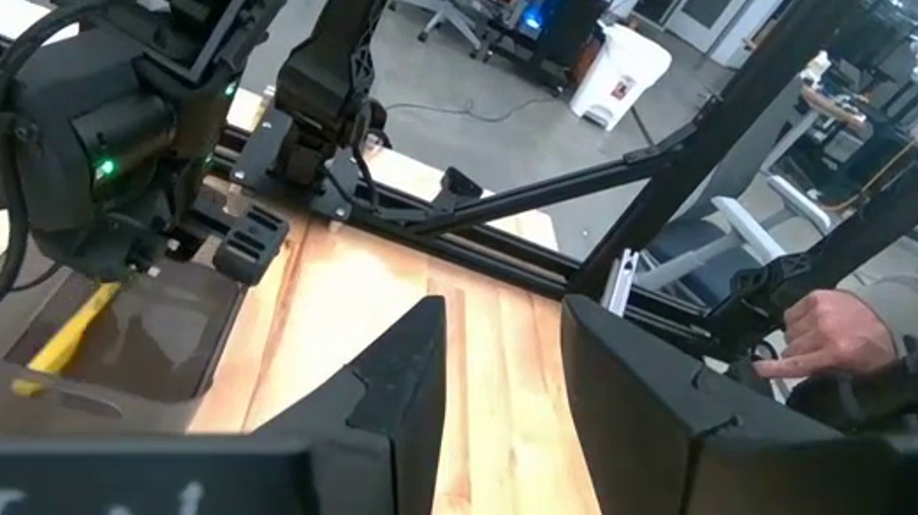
* **range to the yellow marker located at [58, 350]:** 37.1 cm
* **vertical aim offset for the yellow marker located at [58, 350], gripper frame:** 14.8 cm down
* **left or right the yellow marker located at [58, 350]:** left
